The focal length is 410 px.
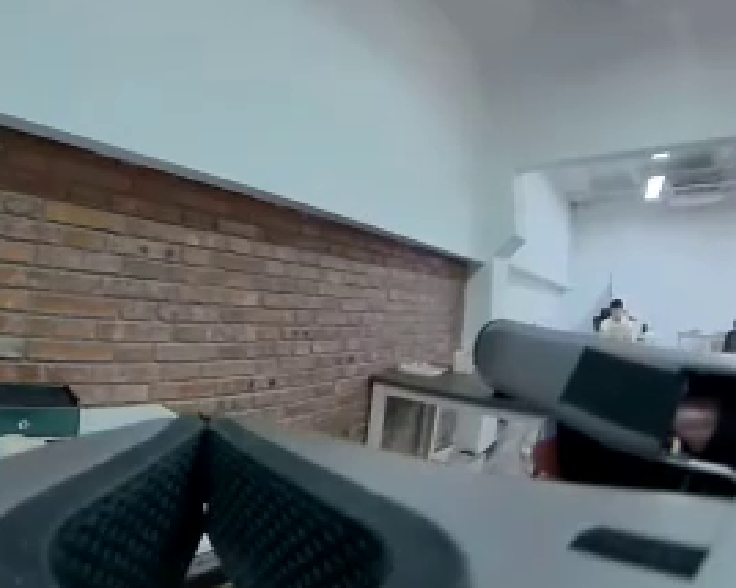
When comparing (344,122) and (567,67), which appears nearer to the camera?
(344,122)

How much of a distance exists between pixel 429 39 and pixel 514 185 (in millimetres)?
1323

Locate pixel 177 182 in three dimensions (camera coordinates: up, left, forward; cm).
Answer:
(32.7, 55.4, 111.3)

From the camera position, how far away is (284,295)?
1561mm

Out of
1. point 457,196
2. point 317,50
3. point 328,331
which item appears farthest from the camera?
point 457,196

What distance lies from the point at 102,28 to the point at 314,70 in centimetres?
88.0

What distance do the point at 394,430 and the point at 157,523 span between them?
247.9 cm

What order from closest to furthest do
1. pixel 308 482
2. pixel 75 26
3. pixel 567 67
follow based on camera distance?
pixel 308 482, pixel 75 26, pixel 567 67

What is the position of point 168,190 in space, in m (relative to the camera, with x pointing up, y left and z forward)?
(0.295, 0.568, 1.089)

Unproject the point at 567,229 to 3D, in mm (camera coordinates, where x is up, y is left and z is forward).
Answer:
(966, -3363, 7197)

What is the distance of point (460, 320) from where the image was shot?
10.668 feet

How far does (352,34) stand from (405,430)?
2.157 meters

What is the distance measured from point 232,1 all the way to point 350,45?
0.716 m

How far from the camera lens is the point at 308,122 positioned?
1.434 meters

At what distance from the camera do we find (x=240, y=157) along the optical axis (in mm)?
1153

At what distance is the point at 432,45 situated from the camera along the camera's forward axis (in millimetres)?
2537

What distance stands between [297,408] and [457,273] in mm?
1843

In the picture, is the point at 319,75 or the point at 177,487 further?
the point at 319,75

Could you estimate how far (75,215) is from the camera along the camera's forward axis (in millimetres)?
848

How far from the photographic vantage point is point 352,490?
84 millimetres

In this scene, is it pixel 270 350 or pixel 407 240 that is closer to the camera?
pixel 270 350

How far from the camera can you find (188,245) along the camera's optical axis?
116.6 cm

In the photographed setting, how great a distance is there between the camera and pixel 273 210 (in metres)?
1.486
